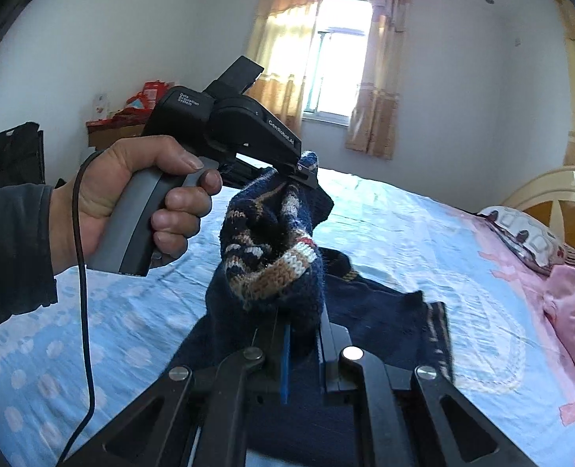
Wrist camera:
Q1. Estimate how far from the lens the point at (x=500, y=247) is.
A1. The point at (x=500, y=247) sits about 65.0 cm away.

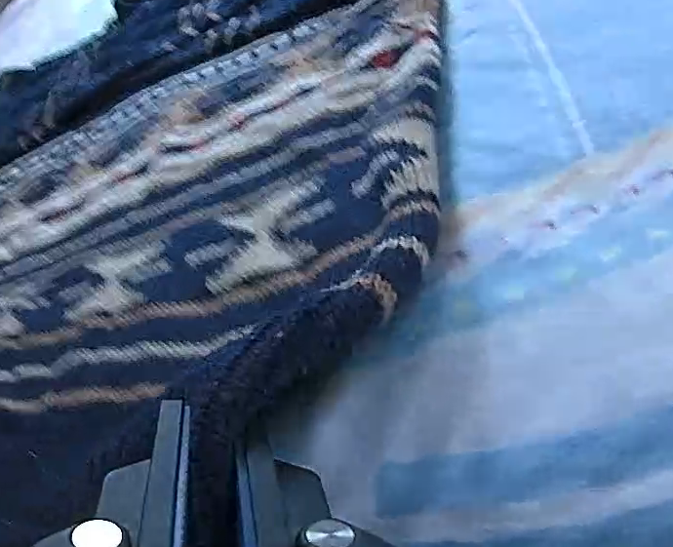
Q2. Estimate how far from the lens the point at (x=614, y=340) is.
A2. The point at (x=614, y=340) sits about 13.3 cm away.

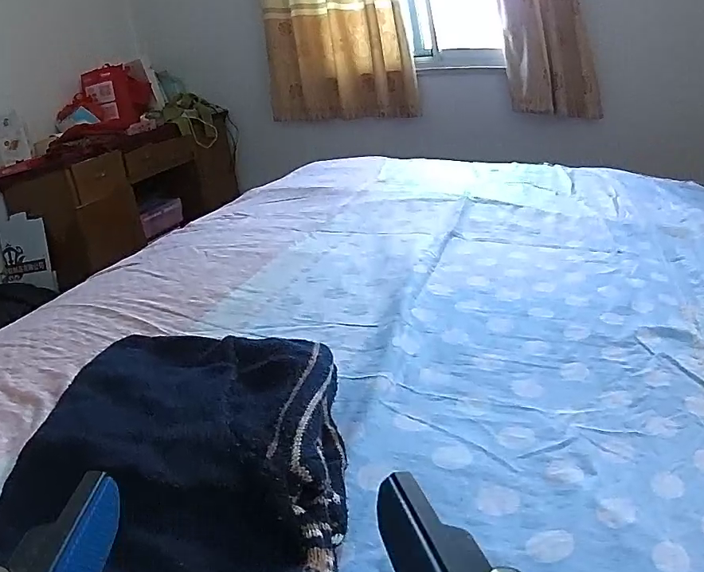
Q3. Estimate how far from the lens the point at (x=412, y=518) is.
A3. The point at (x=412, y=518) sits about 9.9 cm away.

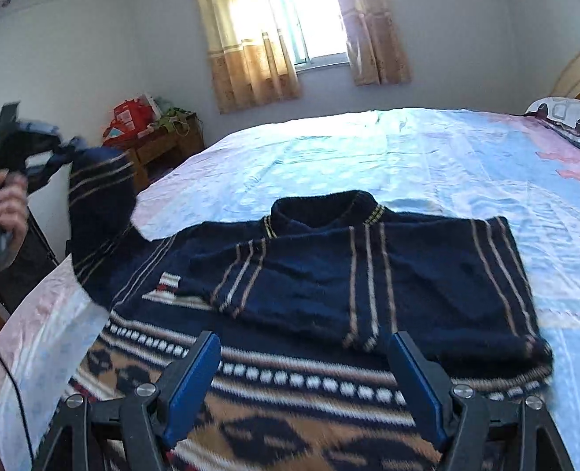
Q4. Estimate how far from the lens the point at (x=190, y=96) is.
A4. The point at (x=190, y=96) sits about 220.4 cm away.

